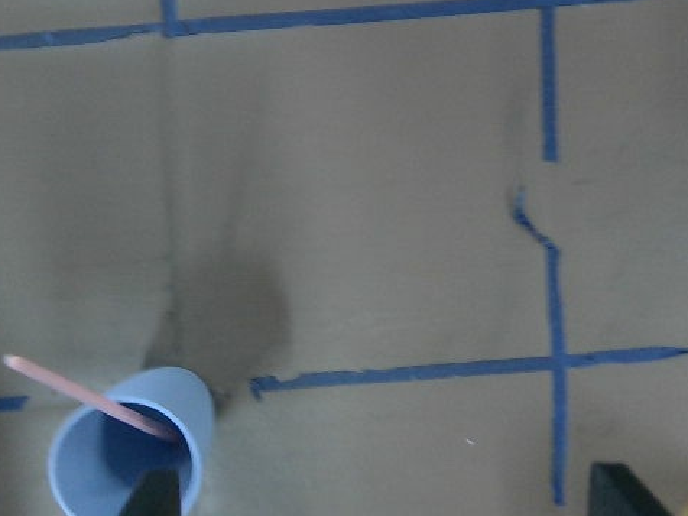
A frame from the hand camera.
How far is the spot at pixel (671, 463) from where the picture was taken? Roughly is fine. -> 465 mm
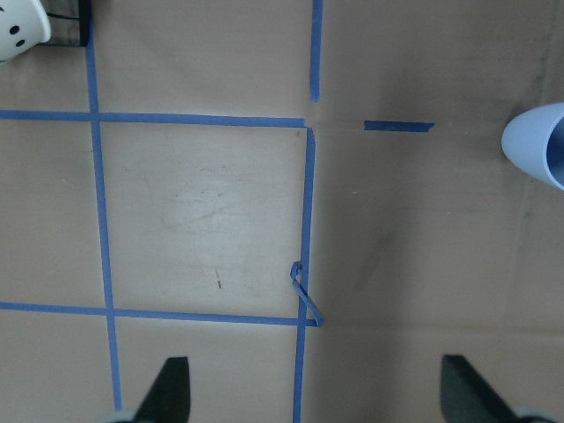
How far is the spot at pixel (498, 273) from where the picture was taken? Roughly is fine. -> 473 mm
